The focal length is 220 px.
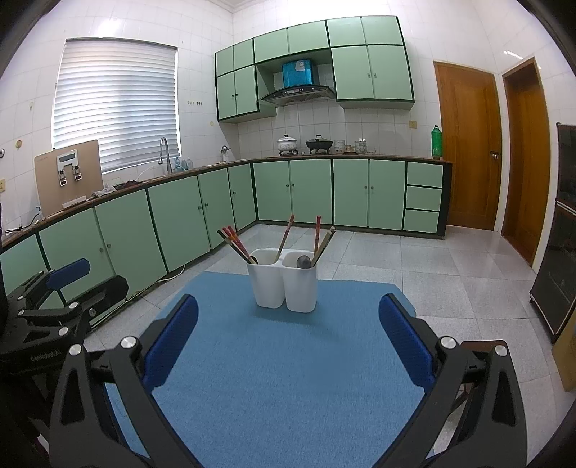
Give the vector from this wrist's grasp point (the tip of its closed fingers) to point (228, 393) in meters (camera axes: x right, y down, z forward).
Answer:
(-0.101, 0.222, 0.156)

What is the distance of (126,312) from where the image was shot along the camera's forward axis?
1160 millimetres

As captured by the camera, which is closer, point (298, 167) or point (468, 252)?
point (468, 252)

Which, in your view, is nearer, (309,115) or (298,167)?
(298,167)

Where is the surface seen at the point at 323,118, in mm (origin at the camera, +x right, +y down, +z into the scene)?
(417, -1416, 2398)

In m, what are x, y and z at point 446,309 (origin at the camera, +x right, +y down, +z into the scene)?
(0.934, 0.439, 1.012)

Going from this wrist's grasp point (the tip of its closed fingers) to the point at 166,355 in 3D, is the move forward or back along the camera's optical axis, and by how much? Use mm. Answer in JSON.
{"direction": "back", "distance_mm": 56}

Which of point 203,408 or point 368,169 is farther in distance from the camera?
point 368,169

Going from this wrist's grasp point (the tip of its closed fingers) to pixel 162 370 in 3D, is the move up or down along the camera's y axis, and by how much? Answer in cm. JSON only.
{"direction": "down", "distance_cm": 1.9}

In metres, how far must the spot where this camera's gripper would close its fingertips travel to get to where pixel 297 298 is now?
0.345

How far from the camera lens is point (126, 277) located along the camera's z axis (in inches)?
47.41

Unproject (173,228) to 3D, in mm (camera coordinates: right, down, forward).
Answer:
(-894, -54, 1552)

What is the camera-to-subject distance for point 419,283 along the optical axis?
1.290 metres

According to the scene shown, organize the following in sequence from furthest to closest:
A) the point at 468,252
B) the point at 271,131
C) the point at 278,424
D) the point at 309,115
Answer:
1. the point at 271,131
2. the point at 309,115
3. the point at 468,252
4. the point at 278,424

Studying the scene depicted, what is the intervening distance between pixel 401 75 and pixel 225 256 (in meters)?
2.398

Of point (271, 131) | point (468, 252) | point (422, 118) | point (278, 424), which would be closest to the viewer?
point (278, 424)

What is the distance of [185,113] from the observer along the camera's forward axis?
2.027 m

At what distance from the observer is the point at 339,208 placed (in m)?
2.208

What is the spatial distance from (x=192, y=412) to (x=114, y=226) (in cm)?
134.3

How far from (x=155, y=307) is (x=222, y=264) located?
68.8 cm

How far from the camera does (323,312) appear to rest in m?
0.467

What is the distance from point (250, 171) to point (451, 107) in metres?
2.520

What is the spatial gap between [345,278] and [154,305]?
1.343 meters

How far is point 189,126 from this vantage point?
212.7cm

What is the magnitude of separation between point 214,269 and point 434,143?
2317 millimetres

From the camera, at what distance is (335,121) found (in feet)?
7.706

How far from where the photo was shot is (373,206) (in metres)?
2.047
